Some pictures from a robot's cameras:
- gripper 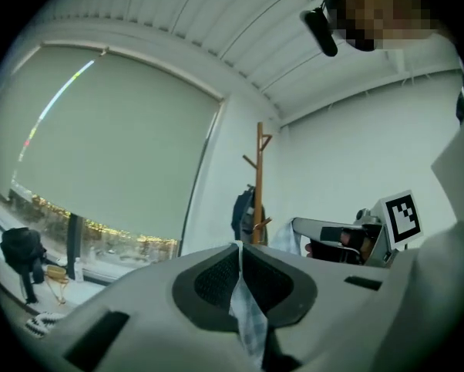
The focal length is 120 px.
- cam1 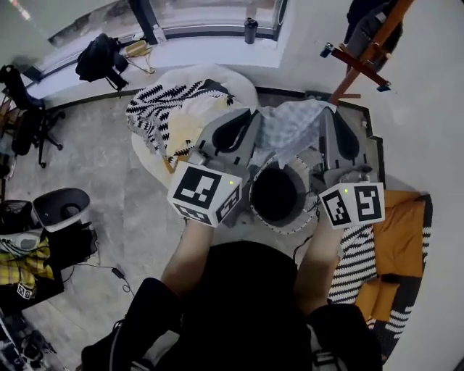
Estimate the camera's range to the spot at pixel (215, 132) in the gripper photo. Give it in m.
1.13
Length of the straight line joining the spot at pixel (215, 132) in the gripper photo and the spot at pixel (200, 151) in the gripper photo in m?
0.25
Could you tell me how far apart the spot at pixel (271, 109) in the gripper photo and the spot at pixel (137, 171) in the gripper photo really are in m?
1.94
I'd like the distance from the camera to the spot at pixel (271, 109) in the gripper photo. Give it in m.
1.61
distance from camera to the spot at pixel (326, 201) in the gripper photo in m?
1.02
